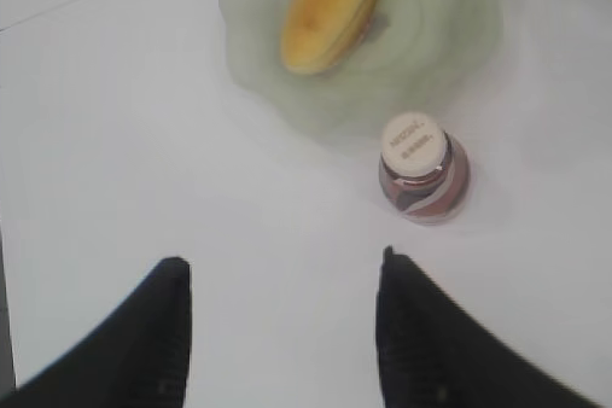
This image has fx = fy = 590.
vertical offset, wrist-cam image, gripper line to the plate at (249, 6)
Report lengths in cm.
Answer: 0.2 centimetres up
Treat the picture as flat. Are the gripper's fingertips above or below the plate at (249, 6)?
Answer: below
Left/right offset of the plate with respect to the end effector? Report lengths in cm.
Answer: 2.4 centimetres to the left
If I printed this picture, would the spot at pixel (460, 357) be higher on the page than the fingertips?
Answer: no
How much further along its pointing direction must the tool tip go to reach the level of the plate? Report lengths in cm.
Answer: 38.8 centimetres
